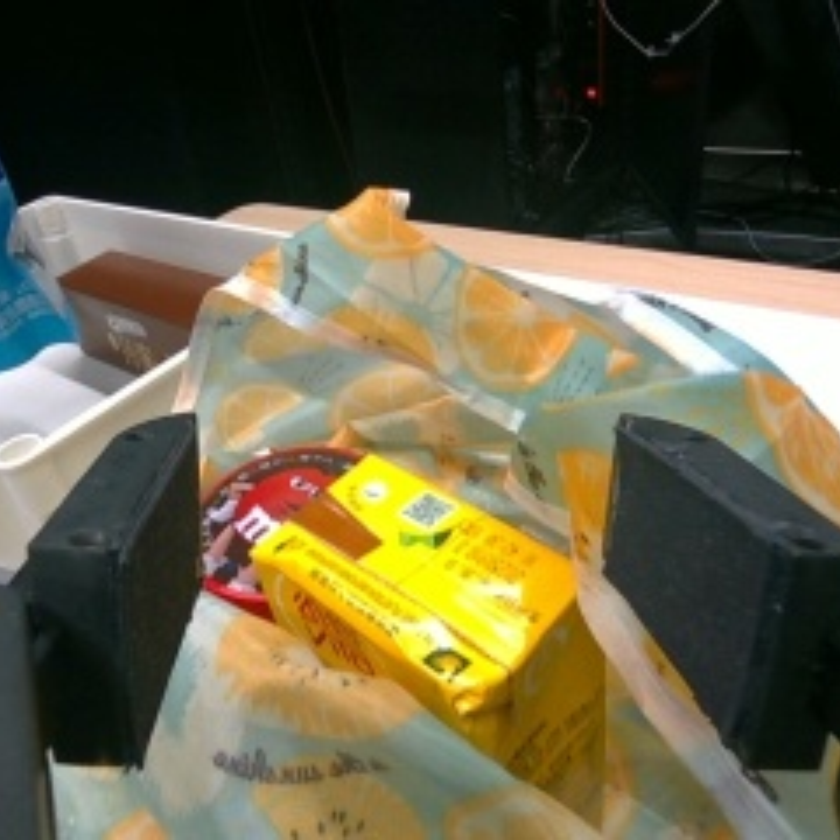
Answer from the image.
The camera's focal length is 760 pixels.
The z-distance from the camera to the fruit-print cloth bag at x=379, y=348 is 9.3 inches.
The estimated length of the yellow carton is 3.1 inches.
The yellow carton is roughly 1.5 inches across.
